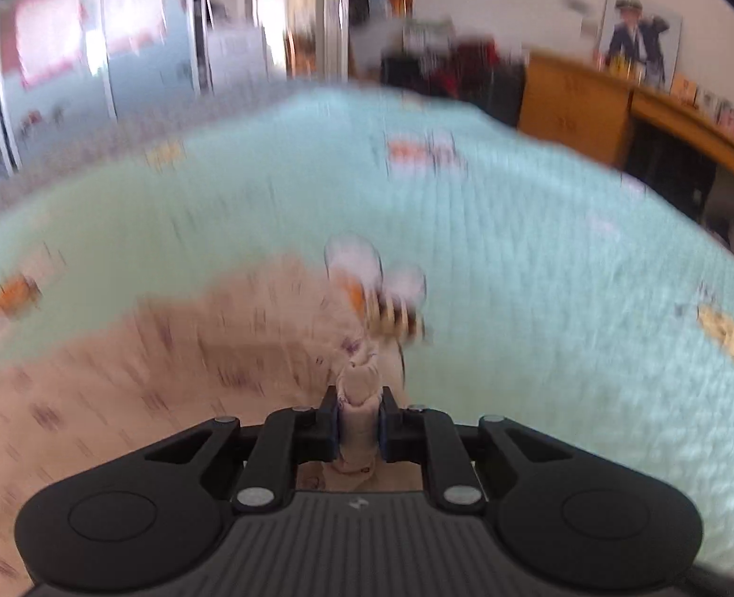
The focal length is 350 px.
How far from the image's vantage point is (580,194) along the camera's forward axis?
0.378m

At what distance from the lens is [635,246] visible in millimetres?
302

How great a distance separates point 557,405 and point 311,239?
0.215 m

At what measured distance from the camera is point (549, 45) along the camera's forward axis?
1208mm

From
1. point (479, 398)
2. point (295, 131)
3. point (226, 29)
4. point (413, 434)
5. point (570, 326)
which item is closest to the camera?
point (413, 434)

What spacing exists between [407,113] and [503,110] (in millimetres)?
720

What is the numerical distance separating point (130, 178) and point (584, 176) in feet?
2.199

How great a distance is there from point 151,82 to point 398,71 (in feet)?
4.644

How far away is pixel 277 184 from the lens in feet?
1.181

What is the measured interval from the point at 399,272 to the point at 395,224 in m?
0.068

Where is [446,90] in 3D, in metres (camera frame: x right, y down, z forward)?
(0.347, -0.896, 1.297)

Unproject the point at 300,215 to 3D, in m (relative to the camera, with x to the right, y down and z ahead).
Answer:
(-0.060, -0.075, 0.307)

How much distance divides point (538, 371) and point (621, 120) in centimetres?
113.5

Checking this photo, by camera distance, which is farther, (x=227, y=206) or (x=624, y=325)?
(x=227, y=206)

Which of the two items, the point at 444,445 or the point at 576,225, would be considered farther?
the point at 576,225

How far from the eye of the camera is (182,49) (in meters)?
1.451

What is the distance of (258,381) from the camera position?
0.160 meters

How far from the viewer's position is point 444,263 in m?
0.260

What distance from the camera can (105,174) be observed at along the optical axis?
1.438ft

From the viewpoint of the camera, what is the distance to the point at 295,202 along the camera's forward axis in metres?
0.327

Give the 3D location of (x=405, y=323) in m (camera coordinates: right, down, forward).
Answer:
(0.023, 0.014, 0.205)

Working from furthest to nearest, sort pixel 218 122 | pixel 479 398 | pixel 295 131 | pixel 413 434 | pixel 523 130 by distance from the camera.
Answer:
pixel 523 130
pixel 218 122
pixel 295 131
pixel 479 398
pixel 413 434

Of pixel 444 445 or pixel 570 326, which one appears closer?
pixel 444 445
